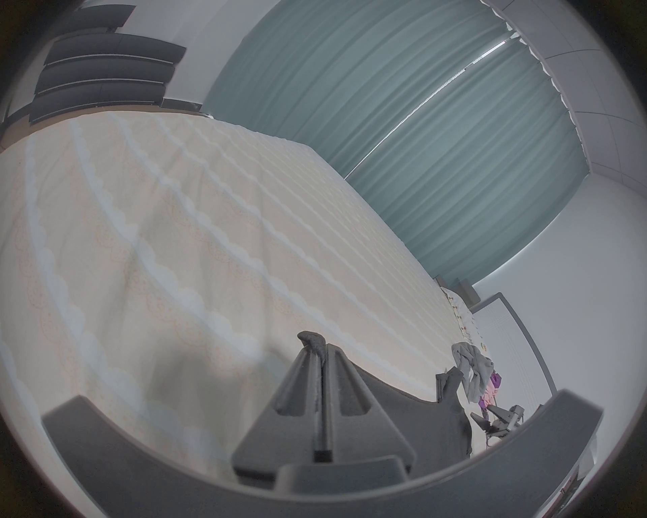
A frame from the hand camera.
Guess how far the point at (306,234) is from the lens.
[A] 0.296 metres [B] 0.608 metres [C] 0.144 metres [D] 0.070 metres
A
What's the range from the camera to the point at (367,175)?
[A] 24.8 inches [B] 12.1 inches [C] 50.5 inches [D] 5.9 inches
C
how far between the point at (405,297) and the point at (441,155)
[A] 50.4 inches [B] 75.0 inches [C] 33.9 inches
A
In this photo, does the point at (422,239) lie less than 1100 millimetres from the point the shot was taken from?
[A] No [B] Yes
A
